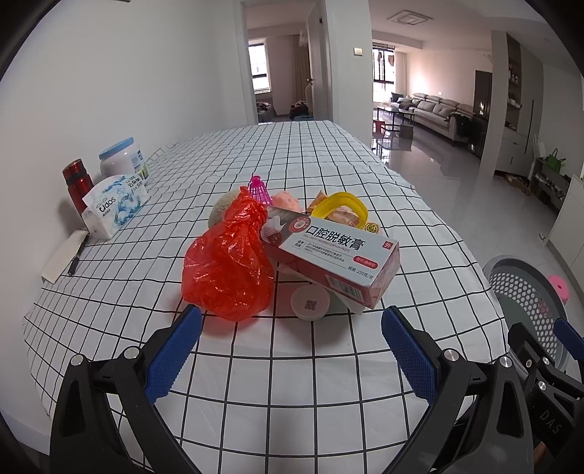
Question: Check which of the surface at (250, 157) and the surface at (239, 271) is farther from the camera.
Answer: the surface at (250, 157)

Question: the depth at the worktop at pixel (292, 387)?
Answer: 0.167m

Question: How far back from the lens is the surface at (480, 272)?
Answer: 0.229m

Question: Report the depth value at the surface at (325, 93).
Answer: 1.986m

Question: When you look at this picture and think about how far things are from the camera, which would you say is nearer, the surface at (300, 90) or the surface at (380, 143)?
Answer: the surface at (380, 143)

